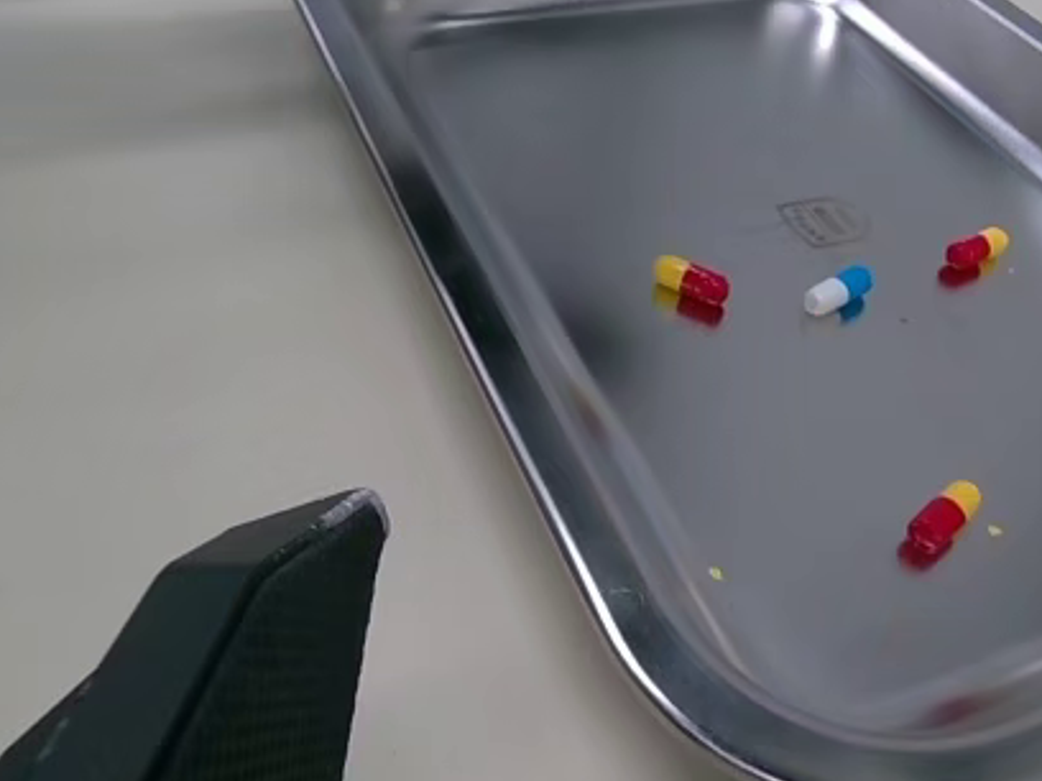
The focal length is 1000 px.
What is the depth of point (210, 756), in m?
0.063
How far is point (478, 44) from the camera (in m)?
0.305
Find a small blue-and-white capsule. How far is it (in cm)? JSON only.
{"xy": [851, 282], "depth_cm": 23.8}
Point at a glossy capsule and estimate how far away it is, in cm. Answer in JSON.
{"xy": [688, 279], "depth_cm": 23.1}
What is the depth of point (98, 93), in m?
0.265
